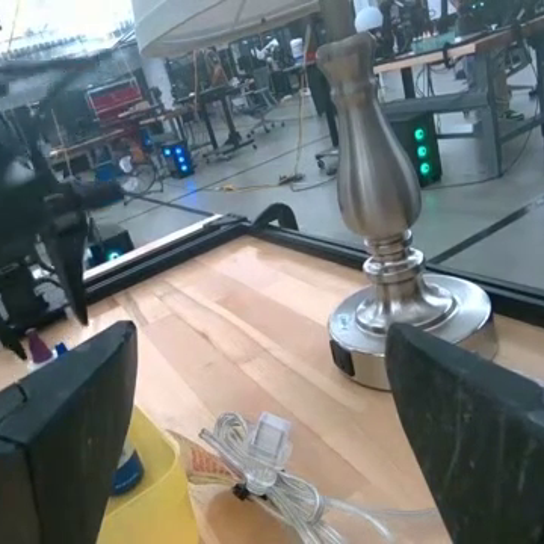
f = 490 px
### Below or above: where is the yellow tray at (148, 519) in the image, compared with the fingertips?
below

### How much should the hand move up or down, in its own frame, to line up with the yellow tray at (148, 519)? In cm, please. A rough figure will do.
16 centimeters down

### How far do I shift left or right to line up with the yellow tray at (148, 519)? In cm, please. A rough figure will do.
5 centimeters to the left

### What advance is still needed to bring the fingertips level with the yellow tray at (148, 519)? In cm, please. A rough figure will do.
10 centimeters

